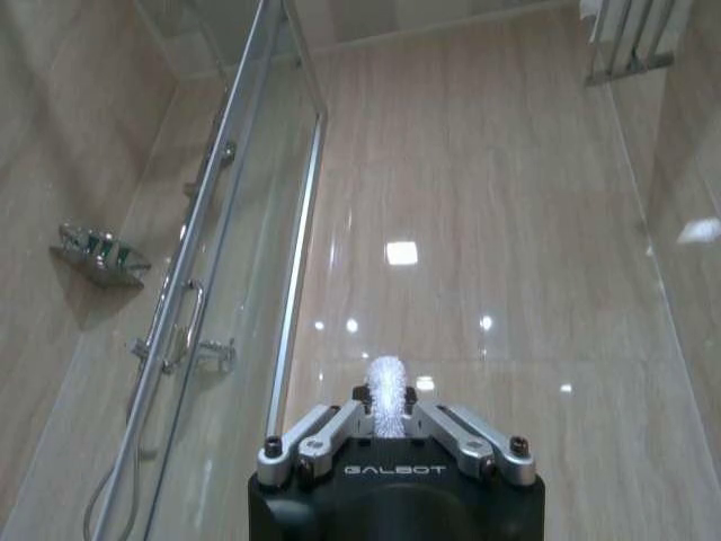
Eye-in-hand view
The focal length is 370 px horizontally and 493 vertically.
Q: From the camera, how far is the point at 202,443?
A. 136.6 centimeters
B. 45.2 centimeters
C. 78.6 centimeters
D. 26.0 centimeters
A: C. 78.6 centimeters
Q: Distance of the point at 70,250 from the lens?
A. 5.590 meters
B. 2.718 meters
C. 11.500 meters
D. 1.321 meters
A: D. 1.321 meters
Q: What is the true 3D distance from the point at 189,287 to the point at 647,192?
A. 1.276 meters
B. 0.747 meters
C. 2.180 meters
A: A. 1.276 meters
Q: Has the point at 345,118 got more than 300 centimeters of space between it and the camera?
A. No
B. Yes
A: A. No
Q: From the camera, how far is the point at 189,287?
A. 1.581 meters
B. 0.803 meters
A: B. 0.803 meters
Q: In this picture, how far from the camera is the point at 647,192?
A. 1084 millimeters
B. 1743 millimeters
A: A. 1084 millimeters
